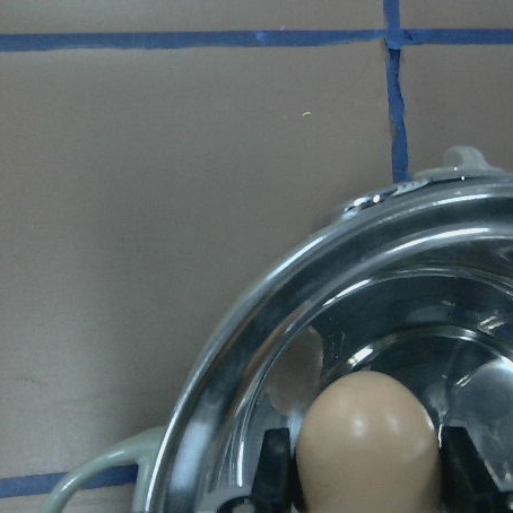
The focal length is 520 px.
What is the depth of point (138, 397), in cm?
26.9
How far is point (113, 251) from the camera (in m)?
0.273
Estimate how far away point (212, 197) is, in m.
0.279
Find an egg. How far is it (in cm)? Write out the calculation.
Location: (367, 446)
Endpoints: (296, 456), (438, 456)
Apparent span = 438 - 296 = 142 px
Actual span ≈ 3.9 cm
Distance from the camera = focal length * actual span / apparent span = 520 * 3.9 / 142 = 14.3 cm
